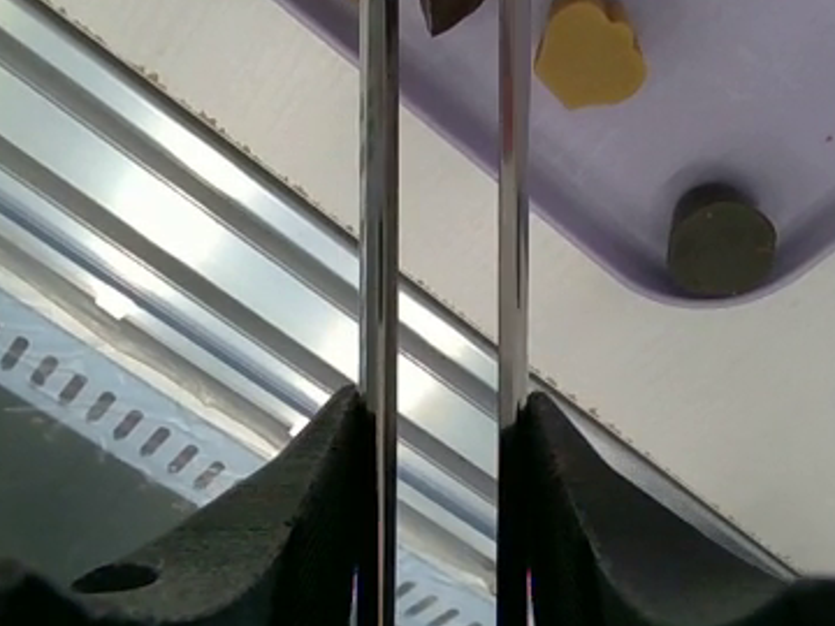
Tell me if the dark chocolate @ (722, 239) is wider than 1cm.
yep
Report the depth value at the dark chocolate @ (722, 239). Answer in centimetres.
about 23.5cm
